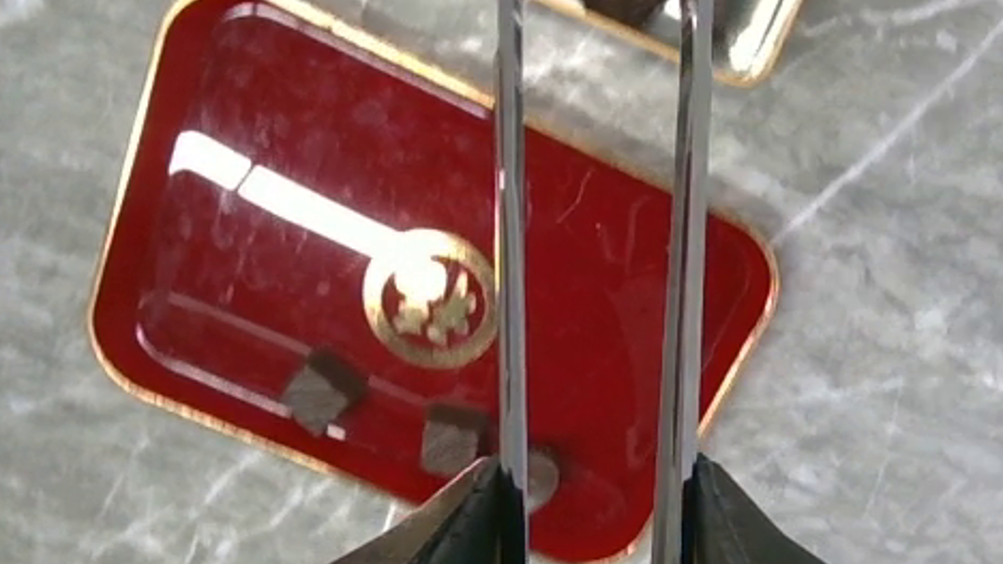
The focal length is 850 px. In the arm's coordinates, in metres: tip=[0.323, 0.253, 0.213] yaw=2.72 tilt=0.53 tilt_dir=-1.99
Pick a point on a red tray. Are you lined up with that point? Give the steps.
Red tray: pixel (249, 269)
Going straight down, the gripper lands at: (621, 250)
Offset right in the picture: about -0.148 m
Offset up in the picture: about -0.007 m
Picture right, in the arm's axes = (cos(yaw), sin(yaw)) = (cos(2.72), sin(2.72)) = (-0.912, 0.409)
Picture up, in the arm's axes = (-sin(yaw), cos(yaw)) = (-0.409, -0.912)
Move = offset right * picture right + offset up * picture up = -0.148 * (-0.912, 0.409) + (-0.007) * (-0.409, -0.912) = (0.138, -0.054) m
New position = tip + move = (0.323, 0.253) + (0.138, -0.054) = (0.461, 0.199) m
Length of the move = sqrt(0.138^2 + (-0.054)^2) = 0.148 m
Lined up (within 0.02 m)? 0.148 >= 0.02, so no
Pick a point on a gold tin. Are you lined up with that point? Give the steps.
Gold tin: pixel (753, 43)
Going straight down, the gripper lands at: (621, 250)
Offset right in the picture: about 0.048 m
Offset up in the picture: about 0.076 m
Picture right, in the arm's axes = (cos(yaw), sin(yaw)) = (cos(2.72), sin(2.72)) = (-0.912, 0.409)
Picture up, in the arm's axes = (-sin(yaw), cos(yaw)) = (-0.409, -0.912)
Move = offset right * picture right + offset up * picture up = 0.048 * (-0.912, 0.409) + 0.076 * (-0.409, -0.912) = (-0.075, -0.050) m
New position = tip + move = (0.323, 0.253) + (-0.075, -0.050) = (0.248, 0.203) m
Length of the move = sqrt((-0.075)^2 + (-0.050)^2) = 0.090 m
Lined up (within 0.02 m)? 0.090 >= 0.02, so no
